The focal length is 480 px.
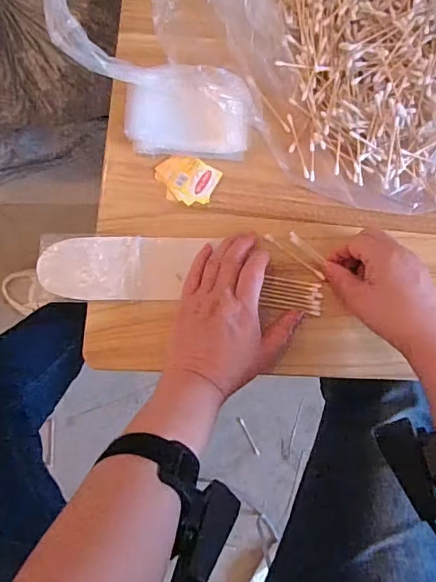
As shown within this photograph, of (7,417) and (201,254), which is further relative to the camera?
(7,417)

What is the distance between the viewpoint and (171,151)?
18.49 inches

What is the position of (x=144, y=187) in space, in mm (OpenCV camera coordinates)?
(-73, -104, 480)

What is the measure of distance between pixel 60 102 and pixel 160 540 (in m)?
0.711

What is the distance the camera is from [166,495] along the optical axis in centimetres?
32.7

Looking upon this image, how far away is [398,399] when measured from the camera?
0.537 meters

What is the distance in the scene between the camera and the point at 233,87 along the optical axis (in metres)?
0.447

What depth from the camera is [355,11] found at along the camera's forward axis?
1.520ft

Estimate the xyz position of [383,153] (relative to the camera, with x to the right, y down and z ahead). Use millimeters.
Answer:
(169, -140, 473)

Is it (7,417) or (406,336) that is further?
(7,417)

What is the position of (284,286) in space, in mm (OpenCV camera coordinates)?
(66, -5, 474)

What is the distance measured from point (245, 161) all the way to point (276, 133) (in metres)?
0.044

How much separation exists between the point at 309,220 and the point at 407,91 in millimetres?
168

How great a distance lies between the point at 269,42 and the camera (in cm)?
47.0

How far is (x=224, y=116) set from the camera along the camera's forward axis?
45.1 centimetres

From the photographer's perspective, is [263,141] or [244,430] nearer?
[263,141]

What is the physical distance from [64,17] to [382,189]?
329 mm

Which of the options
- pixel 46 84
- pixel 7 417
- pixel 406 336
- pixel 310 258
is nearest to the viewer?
pixel 406 336

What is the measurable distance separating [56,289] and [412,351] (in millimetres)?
322

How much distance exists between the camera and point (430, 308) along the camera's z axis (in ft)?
1.272

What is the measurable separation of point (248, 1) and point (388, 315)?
331mm

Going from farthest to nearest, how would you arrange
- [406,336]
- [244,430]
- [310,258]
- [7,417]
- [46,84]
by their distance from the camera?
[244,430] → [46,84] → [7,417] → [310,258] → [406,336]

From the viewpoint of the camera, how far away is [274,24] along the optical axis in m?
0.469
